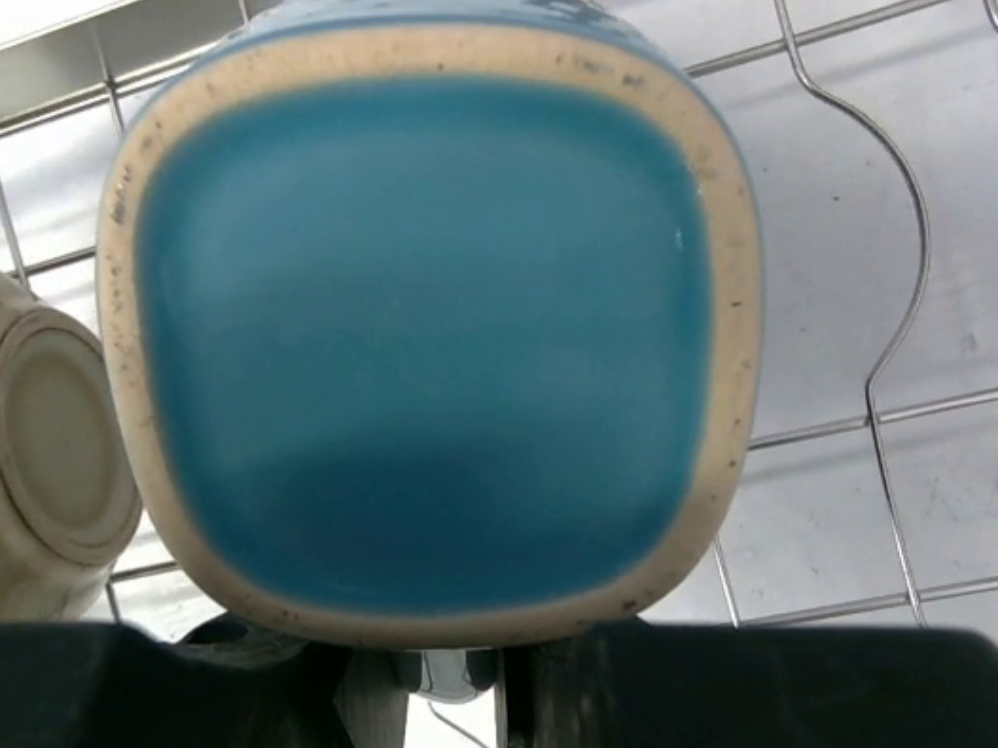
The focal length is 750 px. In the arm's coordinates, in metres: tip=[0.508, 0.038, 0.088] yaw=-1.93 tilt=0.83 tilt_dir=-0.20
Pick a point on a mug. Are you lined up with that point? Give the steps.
Mug: at (0, 504)
Where the gripper would land if lowered vertically: (506, 453)
Gap right in the image ≈ -0.072 m
Gap up in the image ≈ 0.002 m
Image right, in the arm's axes = (cos(yaw), sin(yaw)) = (cos(-1.93), sin(-1.93)) = (-0.352, -0.936)
Image up, in the arm's axes = (-sin(yaw), cos(yaw)) = (0.936, -0.352)
Move = gap right × image right + gap up × image up = -0.072 × (-0.352, -0.936) + 0.002 × (0.936, -0.352) = (0.027, 0.067) m
Target = tip + move = (0.508, 0.038) + (0.027, 0.067) = (0.535, 0.105) m
Distance to move = √(0.027² + 0.067²) = 0.072 m
Lined up (within 0.02 m)? 0.072 ≥ 0.02, so no
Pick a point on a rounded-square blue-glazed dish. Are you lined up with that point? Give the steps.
Rounded-square blue-glazed dish: at (430, 239)
Where the gripper would land if lowered vertically: (506, 453)
Gap right in the image ≈ 0.016 m, after correcting for the viewing angle (in raw pixels, the point is left of the landing spot)
Gap up in the image ≈ 0.038 m
Image right, in the arm's axes = (cos(yaw), sin(yaw)) = (cos(-1.93), sin(-1.93)) = (-0.352, -0.936)
Image up, in the arm's axes = (-sin(yaw), cos(yaw)) = (0.936, -0.352)
Move = gap right × image right + gap up × image up = 0.016 × (-0.352, -0.936) + 0.038 × (0.936, -0.352) = (0.030, -0.028) m
Target = tip + move = (0.508, 0.038) + (0.030, -0.028) = (0.538, 0.010) m
Distance to move = √(0.030² + (-0.028)²) = 0.041 m
Lined up (within 0.02 m)? 0.041 ≥ 0.02, so no
